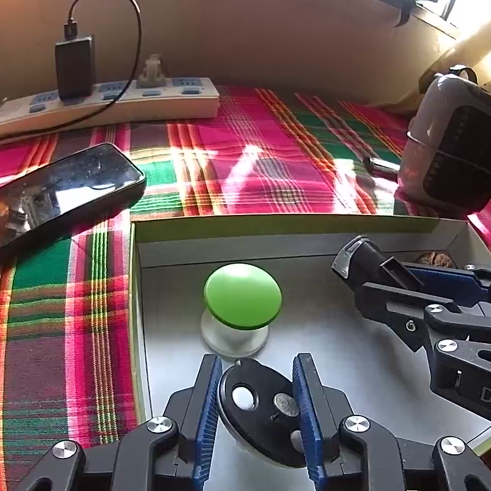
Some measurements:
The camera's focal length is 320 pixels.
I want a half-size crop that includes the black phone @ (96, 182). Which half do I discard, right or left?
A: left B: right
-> B
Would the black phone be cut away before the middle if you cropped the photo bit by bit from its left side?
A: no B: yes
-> B
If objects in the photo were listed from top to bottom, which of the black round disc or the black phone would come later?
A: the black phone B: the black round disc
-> B
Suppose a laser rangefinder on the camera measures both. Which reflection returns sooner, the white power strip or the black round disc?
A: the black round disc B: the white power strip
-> A
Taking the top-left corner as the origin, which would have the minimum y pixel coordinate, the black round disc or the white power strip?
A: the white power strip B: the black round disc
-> A
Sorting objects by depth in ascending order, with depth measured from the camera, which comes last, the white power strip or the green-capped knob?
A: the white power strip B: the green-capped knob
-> A
